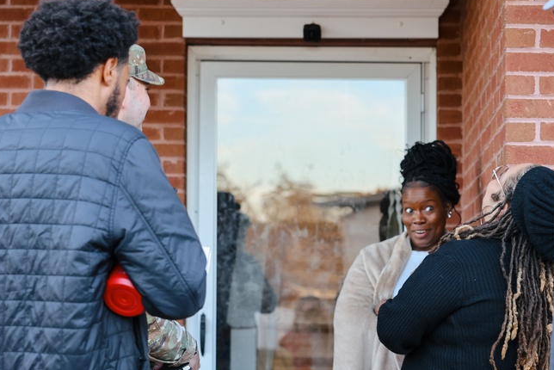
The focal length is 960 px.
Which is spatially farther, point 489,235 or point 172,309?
point 489,235

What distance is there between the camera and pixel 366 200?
17.2 feet

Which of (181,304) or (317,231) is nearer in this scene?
(181,304)

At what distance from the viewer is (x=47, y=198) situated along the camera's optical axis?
207 centimetres

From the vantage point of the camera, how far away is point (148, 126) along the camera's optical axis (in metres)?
5.08

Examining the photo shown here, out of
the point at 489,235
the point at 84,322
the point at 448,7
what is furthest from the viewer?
the point at 448,7

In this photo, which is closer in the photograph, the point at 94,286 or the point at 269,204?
the point at 94,286

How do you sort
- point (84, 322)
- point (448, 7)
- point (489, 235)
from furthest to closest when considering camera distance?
point (448, 7) > point (489, 235) > point (84, 322)

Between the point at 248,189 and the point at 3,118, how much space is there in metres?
3.09

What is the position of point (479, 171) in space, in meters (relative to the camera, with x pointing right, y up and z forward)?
(0.92, 0.06, 4.32)

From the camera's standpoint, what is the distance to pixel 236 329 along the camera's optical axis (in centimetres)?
518

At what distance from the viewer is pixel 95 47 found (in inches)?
89.3

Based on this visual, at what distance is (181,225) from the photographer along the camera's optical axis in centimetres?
211

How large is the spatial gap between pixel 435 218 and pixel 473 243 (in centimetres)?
116

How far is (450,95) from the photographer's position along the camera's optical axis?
5052mm

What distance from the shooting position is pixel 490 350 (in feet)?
8.56

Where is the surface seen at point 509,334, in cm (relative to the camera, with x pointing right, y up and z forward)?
(62, -40, 255)

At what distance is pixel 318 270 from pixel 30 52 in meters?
3.14

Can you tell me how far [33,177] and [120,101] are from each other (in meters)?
0.37

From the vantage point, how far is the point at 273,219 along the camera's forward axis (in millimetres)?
5239

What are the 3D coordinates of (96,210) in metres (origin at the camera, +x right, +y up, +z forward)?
(-0.38, -0.05, 2.05)

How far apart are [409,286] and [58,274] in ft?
3.47

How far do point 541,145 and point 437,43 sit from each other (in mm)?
1646
